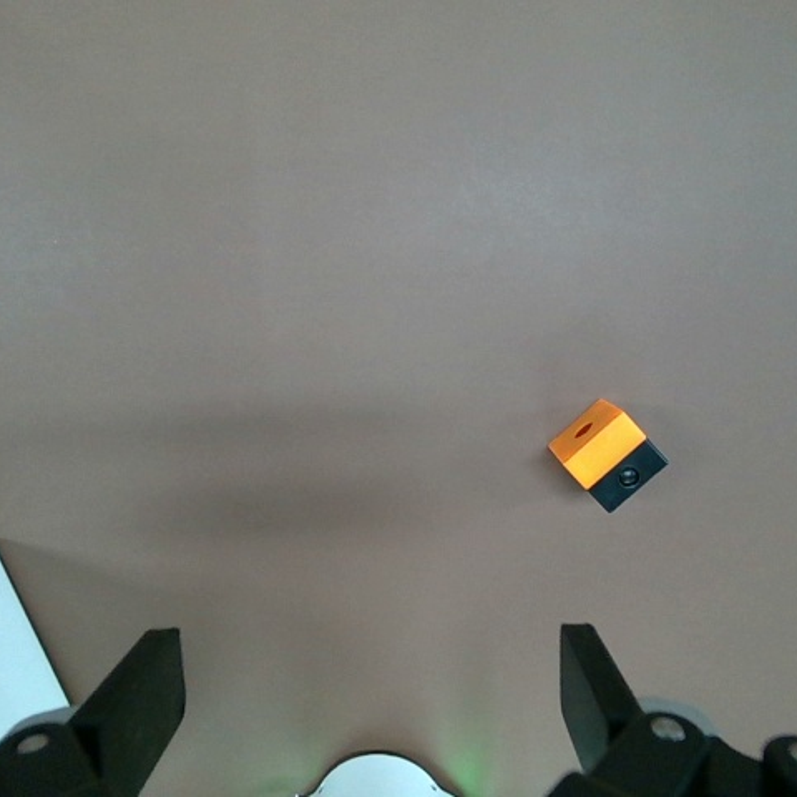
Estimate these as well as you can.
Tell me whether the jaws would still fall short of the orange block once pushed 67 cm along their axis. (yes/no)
No

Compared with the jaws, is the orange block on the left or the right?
Going by the photo, right.

